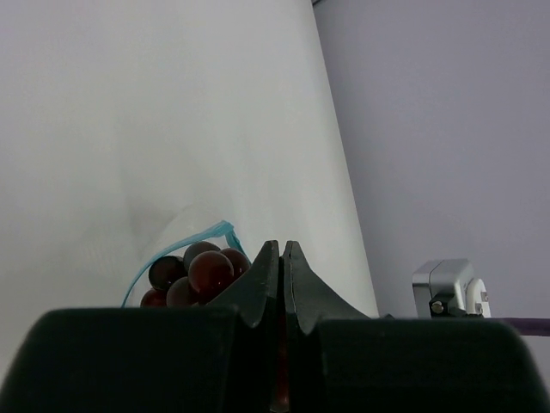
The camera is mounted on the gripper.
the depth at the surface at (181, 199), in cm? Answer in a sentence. The distance from the camera to the surface at (181, 199) is 35.5 centimeters.
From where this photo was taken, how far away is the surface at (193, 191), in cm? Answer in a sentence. The camera is separated from the surface at (193, 191) by 36.9 centimeters.
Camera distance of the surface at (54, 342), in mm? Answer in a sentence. The surface at (54, 342) sits 32 millimeters from the camera.
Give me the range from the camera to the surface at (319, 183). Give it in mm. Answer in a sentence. The camera is separated from the surface at (319, 183) by 559 millimeters.
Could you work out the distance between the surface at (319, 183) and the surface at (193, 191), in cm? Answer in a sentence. The segment joining the surface at (319, 183) and the surface at (193, 191) has a length of 25.0 centimeters.
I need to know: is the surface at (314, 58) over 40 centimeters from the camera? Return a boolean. true
